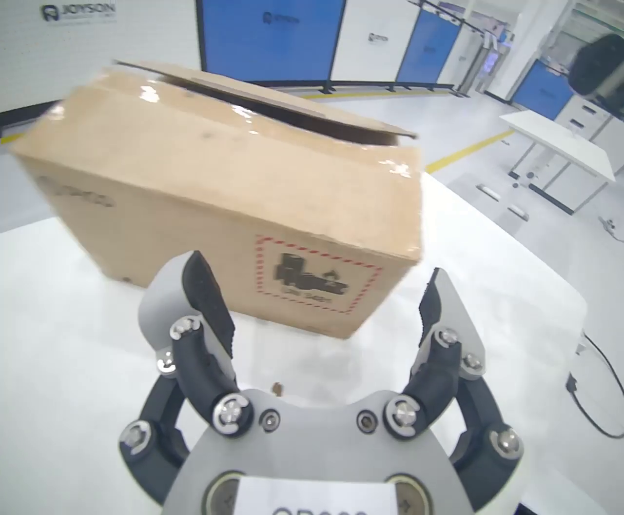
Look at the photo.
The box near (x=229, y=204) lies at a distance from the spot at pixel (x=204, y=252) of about 60 millimeters.
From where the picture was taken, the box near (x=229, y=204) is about 150 millimeters away.
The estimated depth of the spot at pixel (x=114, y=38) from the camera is 1359 millimeters.
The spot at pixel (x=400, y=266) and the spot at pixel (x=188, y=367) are 135 millimeters apart.
